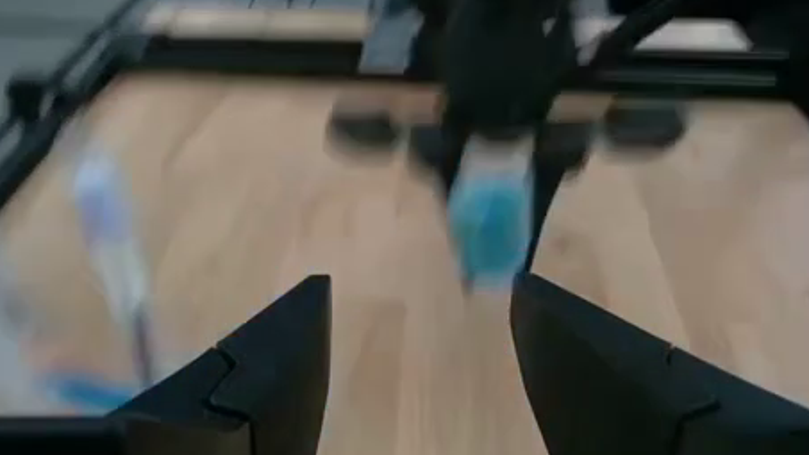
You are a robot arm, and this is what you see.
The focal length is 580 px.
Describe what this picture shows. A blurry view past two dark gripper jaws shows a light wooden surface, with dark equipment and a bright blue and white item at the top and some indistinct items on the left.
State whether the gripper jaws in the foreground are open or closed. The foreground jaws are open.
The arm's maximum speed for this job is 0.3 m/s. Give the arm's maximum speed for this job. 0.3 m/s
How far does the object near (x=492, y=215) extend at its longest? Best guess, 0.076 metres.
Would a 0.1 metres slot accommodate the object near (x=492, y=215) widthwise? Yes
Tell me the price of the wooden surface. Can't tell from the photo.
